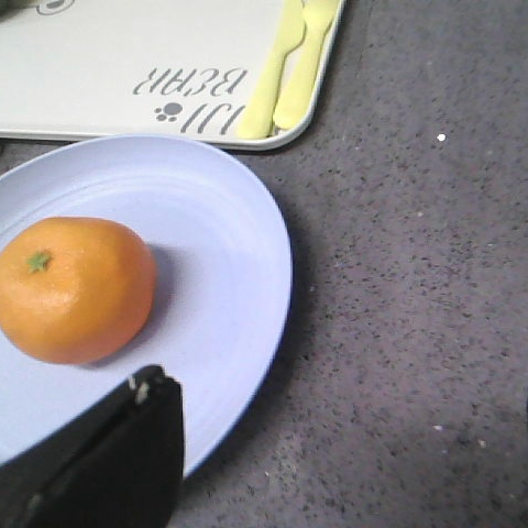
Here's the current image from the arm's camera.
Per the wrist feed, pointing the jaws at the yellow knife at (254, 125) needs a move up.
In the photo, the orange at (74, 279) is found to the left of the gripper.
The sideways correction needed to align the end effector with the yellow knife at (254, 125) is 6.2 cm left.
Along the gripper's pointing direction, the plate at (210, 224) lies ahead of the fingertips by 20.4 cm.
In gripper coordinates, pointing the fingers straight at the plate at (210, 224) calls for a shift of 8.1 cm left and 2.6 cm down.
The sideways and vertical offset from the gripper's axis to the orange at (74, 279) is 12.4 cm left and 2.7 cm down.
